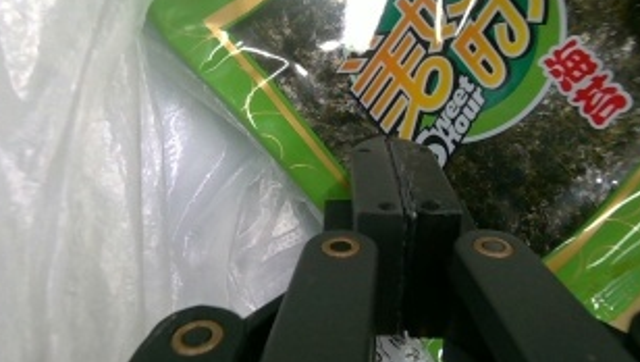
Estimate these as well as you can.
What distance separates the spot at (412, 348) from the camera? Answer in cm.
10.3cm

I'm trying to figure out if the spot at (335, 238) or the spot at (21, 107) is closer to the camera. Which?
the spot at (335, 238)

What is the depth value of the spot at (566, 335)? Answer in cm.
5.3cm

How far off is the spot at (75, 40) from whoever took this picture? Answer in cm.
11.4cm

Tell me the distance from the viewpoint to the spot at (431, 107). Answer in cm.
12.3cm

